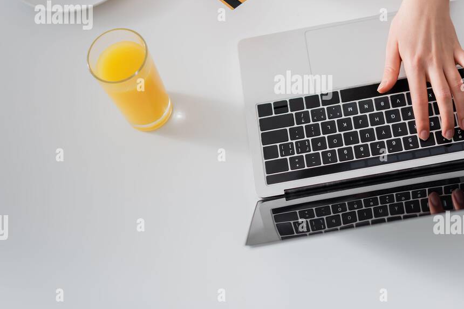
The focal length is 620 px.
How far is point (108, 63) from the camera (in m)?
0.724
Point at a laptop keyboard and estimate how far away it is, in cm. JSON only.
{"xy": [364, 129], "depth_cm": 71.6}
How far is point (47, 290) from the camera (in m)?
0.712
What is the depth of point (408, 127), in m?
0.716
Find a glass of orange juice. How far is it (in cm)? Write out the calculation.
Position in the image: (130, 78)
Edge pixels: (103, 32), (159, 126)
Size in the image = √((159 − 103)² + (126 − 32)²) = 109 px
True size ≈ 12.7 cm
Depth = focal length × true size ÷ size in the image = 620 × 12.7 ÷ 109 = 72.2 cm
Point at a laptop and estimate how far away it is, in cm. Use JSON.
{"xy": [367, 132], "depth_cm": 71.4}
